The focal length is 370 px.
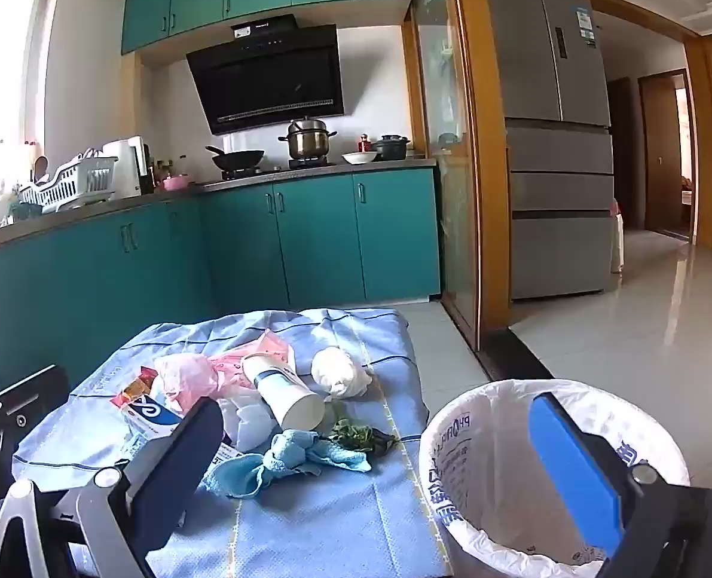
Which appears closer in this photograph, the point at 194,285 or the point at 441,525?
the point at 441,525

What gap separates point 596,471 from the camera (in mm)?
65

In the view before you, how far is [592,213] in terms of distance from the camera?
172.5 centimetres

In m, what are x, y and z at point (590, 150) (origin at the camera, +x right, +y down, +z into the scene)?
(1.266, -0.767, 1.605)

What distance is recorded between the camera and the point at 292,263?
1.975 metres

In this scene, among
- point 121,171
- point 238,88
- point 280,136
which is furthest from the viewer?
point 280,136

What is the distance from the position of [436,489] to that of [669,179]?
5372mm

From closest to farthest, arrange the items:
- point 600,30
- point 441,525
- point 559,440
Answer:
point 559,440 → point 441,525 → point 600,30

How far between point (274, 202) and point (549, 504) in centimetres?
180.1

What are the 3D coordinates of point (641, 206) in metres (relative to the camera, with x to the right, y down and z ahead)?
(3.676, -1.096, 3.624)

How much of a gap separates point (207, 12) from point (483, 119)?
1740 mm

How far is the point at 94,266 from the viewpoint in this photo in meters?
0.974

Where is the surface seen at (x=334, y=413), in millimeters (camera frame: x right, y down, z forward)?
(-25, 140, 396)

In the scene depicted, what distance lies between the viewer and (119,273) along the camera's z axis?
43.87 inches

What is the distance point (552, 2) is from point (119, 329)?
101.15 inches

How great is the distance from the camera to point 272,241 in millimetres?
1937

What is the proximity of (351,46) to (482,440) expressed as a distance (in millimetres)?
2485

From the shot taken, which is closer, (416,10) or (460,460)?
(460,460)

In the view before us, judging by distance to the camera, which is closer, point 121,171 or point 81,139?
point 121,171

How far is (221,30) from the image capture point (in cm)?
175.7

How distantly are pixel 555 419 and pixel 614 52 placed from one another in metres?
5.282

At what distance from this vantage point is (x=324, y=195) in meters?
1.867

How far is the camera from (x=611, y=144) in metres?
1.585
